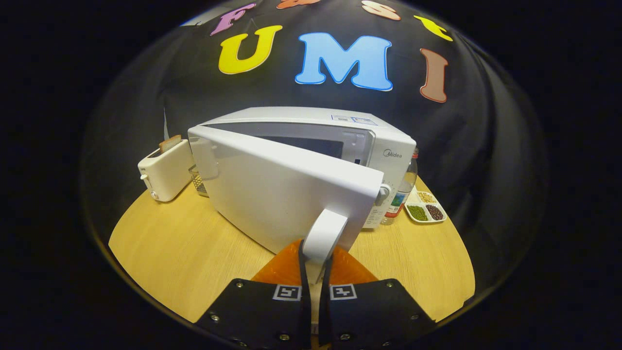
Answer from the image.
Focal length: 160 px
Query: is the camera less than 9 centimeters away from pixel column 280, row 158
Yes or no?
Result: No.
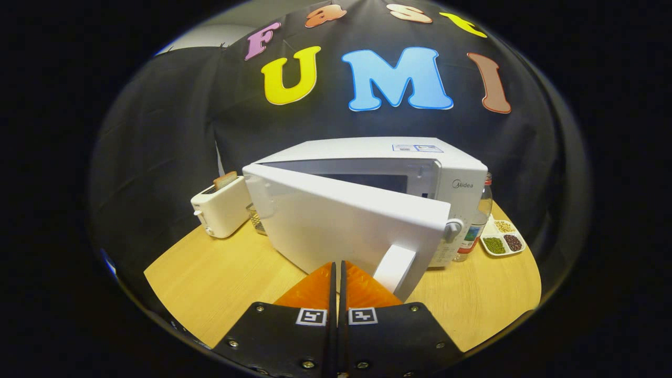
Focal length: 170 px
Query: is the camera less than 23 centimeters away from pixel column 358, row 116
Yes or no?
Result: No.
